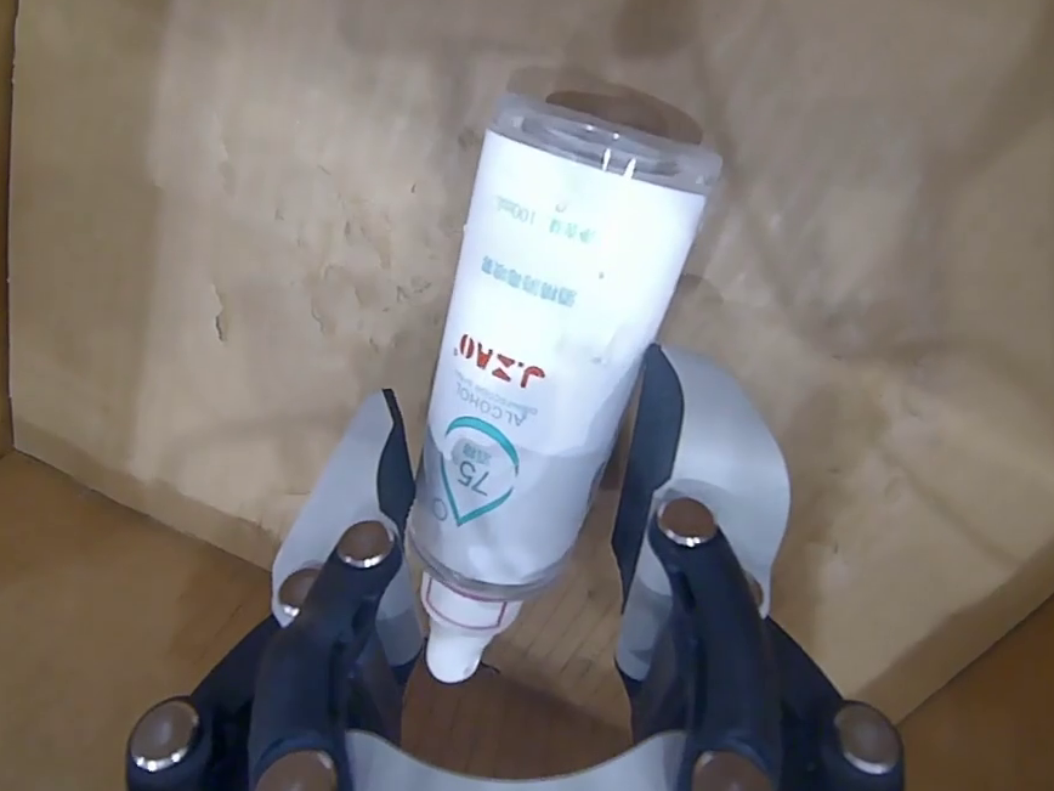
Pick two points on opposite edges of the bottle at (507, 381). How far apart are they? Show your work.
True size ≈ 3.5 cm
Opposite edges: (439, 355), (618, 425)
Size in pixels = √((618 − 439)² + (425 − 355)²) = 192 px
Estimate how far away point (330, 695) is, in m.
0.069
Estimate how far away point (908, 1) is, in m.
0.102
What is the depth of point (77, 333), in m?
0.159
